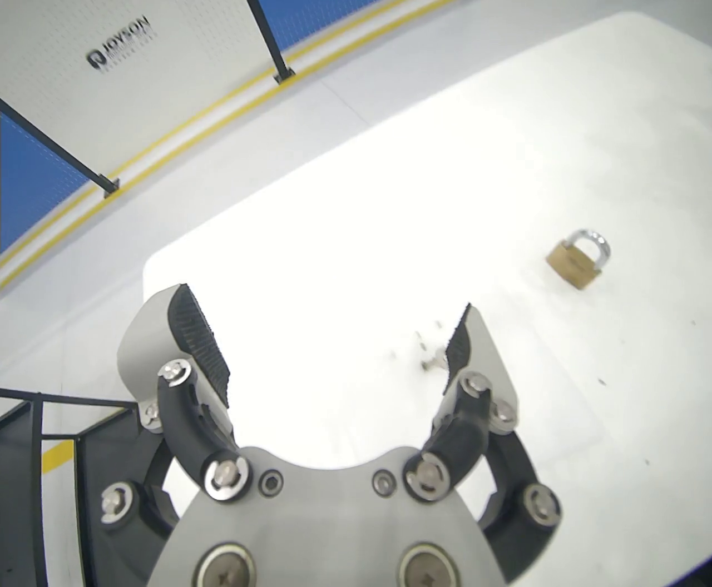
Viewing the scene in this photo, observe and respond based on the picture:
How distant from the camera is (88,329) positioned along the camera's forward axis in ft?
4.39

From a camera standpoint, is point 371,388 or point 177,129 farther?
point 177,129

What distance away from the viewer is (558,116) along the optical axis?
1.094 feet

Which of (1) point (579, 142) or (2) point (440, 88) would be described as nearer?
(1) point (579, 142)

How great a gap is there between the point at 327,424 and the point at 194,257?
0.32 metres

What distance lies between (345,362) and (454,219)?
0.22 meters

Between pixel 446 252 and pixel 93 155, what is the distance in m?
2.29

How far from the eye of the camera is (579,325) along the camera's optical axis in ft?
0.81

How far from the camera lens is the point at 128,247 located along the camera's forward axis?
147.9 centimetres

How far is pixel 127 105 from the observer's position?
147.3cm

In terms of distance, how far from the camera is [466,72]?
1273 millimetres

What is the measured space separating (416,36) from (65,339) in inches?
103.46

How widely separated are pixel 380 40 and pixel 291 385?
6.882ft

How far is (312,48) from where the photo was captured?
1.63 metres

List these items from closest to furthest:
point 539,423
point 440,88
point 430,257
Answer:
point 539,423 < point 430,257 < point 440,88

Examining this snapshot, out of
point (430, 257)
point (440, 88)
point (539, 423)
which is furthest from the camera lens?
point (440, 88)

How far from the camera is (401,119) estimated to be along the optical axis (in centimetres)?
40.5

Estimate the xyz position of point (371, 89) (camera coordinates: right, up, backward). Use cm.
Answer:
(19.1, 112.4, -140.0)

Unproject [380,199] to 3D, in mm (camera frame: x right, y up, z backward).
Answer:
(59, 133, -361)

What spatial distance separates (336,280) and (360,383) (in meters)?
0.13

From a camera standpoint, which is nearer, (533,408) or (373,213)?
(533,408)

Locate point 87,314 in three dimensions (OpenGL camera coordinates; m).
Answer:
(-1.358, -0.098, -1.379)

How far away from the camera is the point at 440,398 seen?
0.831 feet
